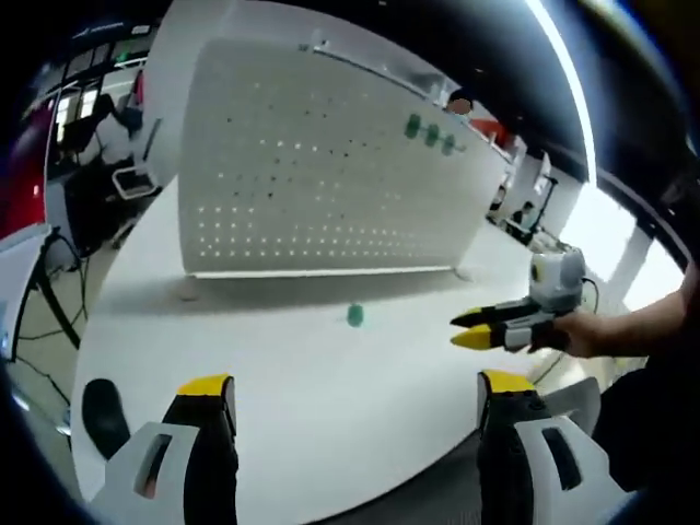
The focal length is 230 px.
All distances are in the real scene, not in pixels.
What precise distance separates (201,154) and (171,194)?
0.516 meters

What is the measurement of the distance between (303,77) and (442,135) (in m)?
0.273

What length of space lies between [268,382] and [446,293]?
0.451 m

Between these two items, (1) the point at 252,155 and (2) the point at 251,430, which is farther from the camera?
(1) the point at 252,155

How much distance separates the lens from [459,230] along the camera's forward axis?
0.570 metres

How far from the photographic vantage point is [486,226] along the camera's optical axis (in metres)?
1.537

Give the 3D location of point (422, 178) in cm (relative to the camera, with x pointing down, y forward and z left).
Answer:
(-17.2, 41.3, -13.3)

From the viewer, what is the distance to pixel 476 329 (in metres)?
0.238

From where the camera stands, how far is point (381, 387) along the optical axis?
282mm

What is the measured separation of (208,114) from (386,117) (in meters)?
0.260

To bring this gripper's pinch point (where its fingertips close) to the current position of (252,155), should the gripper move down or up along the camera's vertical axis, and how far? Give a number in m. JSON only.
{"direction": "up", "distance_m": 0.201}

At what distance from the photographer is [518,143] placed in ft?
11.037

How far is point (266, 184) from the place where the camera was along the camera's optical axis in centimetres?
30.1

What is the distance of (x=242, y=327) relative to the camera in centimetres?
29.4

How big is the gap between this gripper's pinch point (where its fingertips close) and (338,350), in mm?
205

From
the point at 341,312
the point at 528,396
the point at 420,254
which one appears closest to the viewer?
the point at 528,396

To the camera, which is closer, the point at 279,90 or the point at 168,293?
the point at 279,90

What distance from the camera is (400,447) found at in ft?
0.694

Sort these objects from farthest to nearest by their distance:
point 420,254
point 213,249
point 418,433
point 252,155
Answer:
point 420,254, point 213,249, point 252,155, point 418,433

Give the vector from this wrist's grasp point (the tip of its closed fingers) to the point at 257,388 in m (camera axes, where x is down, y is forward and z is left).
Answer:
(0.092, 0.106, 0.110)

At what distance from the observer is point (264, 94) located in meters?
0.218

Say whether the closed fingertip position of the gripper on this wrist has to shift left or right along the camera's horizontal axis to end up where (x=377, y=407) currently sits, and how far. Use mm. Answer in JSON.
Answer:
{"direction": "right", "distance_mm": 33}

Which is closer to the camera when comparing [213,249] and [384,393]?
[384,393]

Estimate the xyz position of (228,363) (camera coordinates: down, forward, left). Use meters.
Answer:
(0.119, 0.241, 0.156)

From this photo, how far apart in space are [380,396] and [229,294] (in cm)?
27.2

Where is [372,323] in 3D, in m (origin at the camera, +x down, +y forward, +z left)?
(0.093, 0.383, -0.031)

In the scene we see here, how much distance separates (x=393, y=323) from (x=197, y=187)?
0.380m
